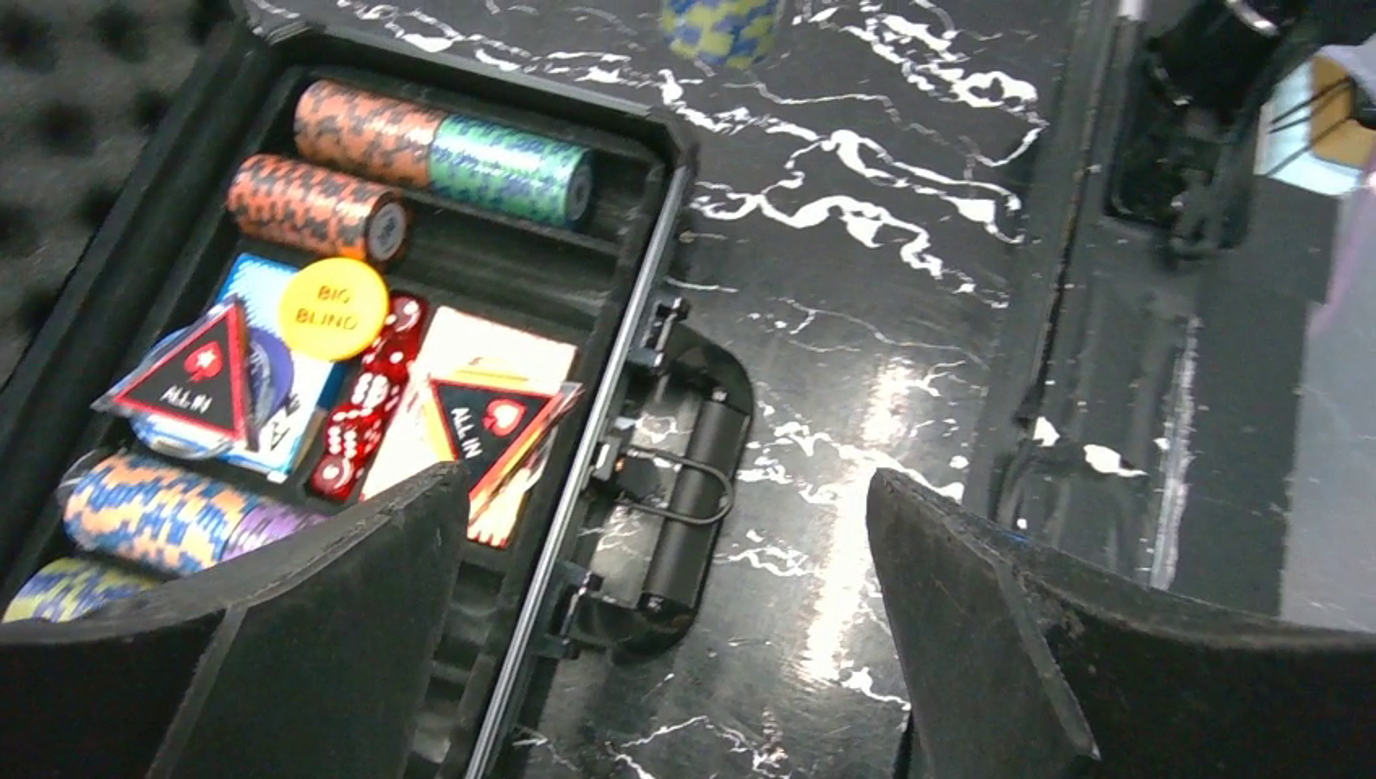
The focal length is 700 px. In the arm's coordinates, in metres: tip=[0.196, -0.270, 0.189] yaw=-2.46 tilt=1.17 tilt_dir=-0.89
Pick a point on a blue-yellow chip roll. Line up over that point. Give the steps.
Blue-yellow chip roll: pixel (78, 583)
Spot straight below the gripper: (665, 543)
Error right in the picture ≈ -0.229 m
Error up in the picture ≈ -0.019 m
Picture right, in the arm's axes = (cos(yaw), sin(yaw)) = (cos(-2.46), sin(-2.46)) = (-0.777, -0.630)
Picture up, in the arm's axes = (-sin(yaw), cos(yaw)) = (0.630, -0.777)
Move = error right × picture right + error up × picture up = -0.229 × (-0.777, -0.630) + (-0.019) × (0.630, -0.777) = (0.166, 0.159) m
New position = tip + move = (0.196, -0.270) + (0.166, 0.159) = (0.362, -0.111) m
Length of the move = √(0.166² + 0.159²) = 0.230 m
Lined up before the move (within 0.02 m)? 0.230 ≥ 0.02, so no
